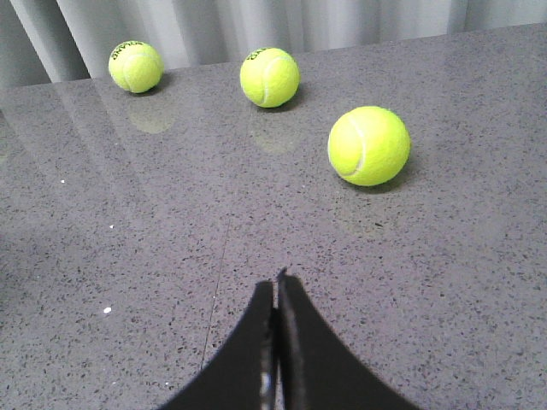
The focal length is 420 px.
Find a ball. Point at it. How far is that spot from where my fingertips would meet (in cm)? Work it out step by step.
Where the fingertips would meet: pixel (281, 310), depth ≈ 11.7 cm
Ball: pixel (369, 138), depth ≈ 33.0 cm
Ahead = object depth - fingertip depth = 33.0 - 11.7 = 21.3 cm
Right of the fingertips ≈ 7.4 cm
Down from the fingertips ≈ -7.6 cm
Distance = √(ahead² + right² + down²) = √(21.3² + 7.4² + (-7.6)²) = 23.8 cm
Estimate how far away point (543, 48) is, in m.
0.52
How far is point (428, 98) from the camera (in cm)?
46.5
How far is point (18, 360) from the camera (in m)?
0.28
